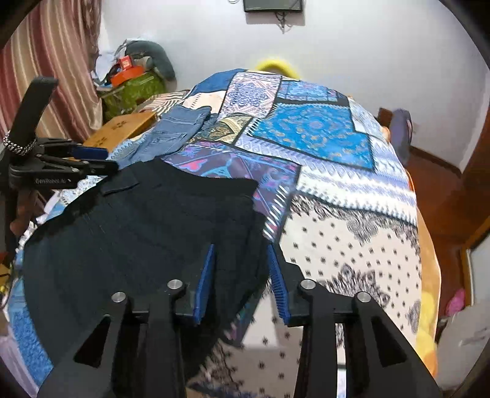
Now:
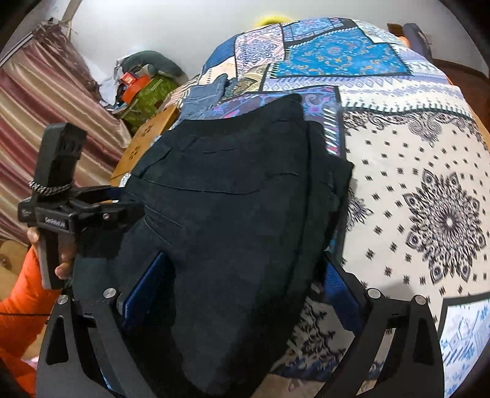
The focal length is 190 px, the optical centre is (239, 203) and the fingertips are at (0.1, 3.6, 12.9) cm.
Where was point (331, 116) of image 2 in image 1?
[283, 195]
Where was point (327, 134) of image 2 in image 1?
[273, 211]
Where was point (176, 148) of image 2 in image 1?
[143, 185]
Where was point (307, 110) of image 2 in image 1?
[264, 182]
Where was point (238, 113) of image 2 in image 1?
[204, 167]
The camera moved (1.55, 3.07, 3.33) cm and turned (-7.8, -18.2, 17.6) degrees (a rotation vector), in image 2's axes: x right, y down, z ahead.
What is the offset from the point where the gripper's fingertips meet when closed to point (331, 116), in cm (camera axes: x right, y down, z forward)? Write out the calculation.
In image 1: (283, 195)
Lens distortion: too large to triangulate
Depth by eye ≈ 19.0 cm
Right of the camera ≈ 10.9 cm
Down from the camera ≈ -10.4 cm
From the fingertips = (right, down, depth) − fingertips = (10.9, -10.4, 19.0) − (0.1, 3.6, 12.9) = (10.8, -14.0, 6.1) cm
Between the fingers? no
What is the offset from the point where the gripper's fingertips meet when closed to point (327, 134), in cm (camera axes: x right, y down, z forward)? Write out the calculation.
In image 1: (273, 211)
Lens distortion: too large to triangulate
Depth by eye ≈ 18.0 cm
Right of the camera ≈ 9.5 cm
Down from the camera ≈ -7.5 cm
From the fingertips = (right, down, depth) − fingertips = (9.5, -7.5, 18.0) − (0.1, 3.6, 12.9) = (9.4, -11.1, 5.1) cm
Between the fingers? no
